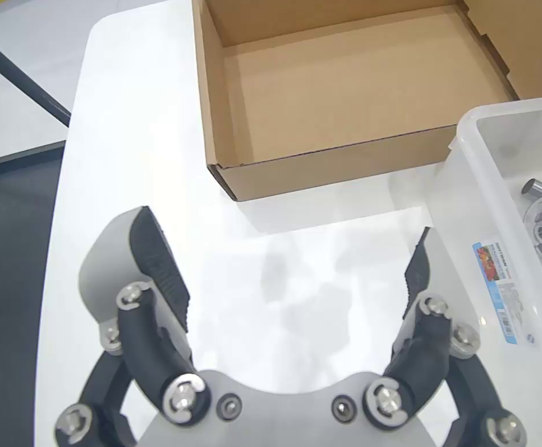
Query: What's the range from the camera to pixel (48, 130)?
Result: The camera is 1285 mm from pixel (48, 130).
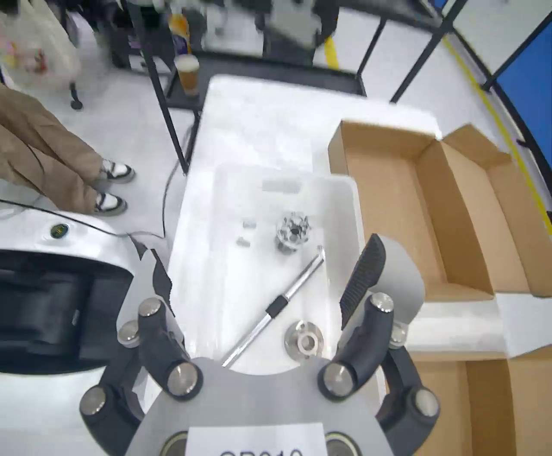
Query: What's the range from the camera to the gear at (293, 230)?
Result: The camera is 305 mm from the gear at (293, 230).
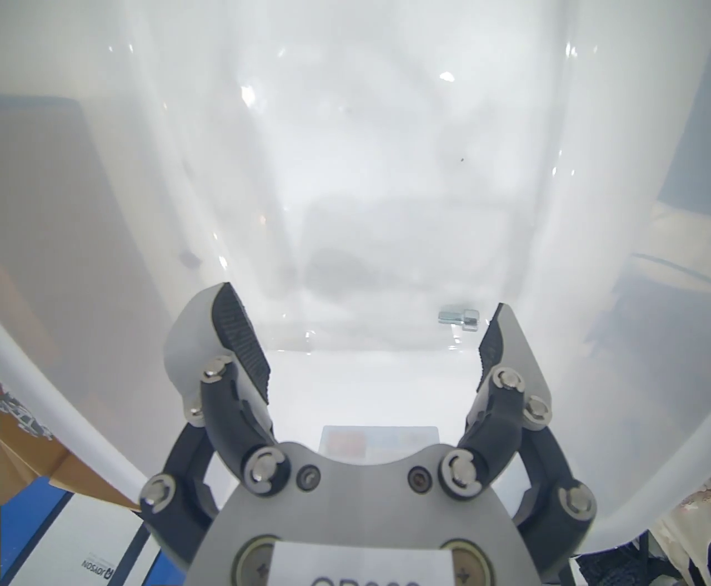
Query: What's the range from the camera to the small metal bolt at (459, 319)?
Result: The camera is 176 mm from the small metal bolt at (459, 319).
